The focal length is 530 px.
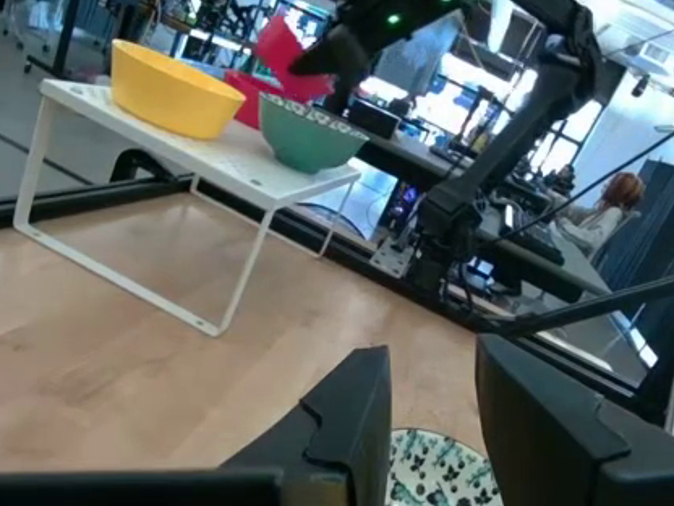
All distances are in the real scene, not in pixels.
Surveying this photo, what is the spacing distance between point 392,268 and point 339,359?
0.927 ft

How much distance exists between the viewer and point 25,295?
408 millimetres

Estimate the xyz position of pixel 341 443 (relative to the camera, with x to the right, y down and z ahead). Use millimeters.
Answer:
(1, 23, 64)

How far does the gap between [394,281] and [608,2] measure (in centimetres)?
397.2

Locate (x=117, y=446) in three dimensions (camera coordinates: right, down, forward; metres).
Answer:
(-0.128, 0.113, 0.314)

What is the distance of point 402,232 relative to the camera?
871mm

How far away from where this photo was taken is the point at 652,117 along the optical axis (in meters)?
3.869

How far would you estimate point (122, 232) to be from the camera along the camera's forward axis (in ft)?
1.868

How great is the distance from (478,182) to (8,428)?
605 mm

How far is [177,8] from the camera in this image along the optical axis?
3426 mm

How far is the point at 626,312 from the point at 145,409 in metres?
0.663

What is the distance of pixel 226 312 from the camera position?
504mm

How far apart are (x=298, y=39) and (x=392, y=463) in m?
0.477

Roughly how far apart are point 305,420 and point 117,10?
4047 millimetres

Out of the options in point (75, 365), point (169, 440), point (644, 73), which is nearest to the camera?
point (169, 440)

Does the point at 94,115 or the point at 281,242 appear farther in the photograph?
the point at 281,242

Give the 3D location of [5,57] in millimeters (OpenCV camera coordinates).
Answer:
(-2246, -1328, 3752)

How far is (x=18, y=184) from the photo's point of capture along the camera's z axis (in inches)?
86.03

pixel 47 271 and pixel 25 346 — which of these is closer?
pixel 25 346

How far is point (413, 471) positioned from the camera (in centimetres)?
34.9

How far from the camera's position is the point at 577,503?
6.0 centimetres

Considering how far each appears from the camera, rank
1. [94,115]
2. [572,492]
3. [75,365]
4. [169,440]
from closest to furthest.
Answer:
1. [572,492]
2. [169,440]
3. [75,365]
4. [94,115]
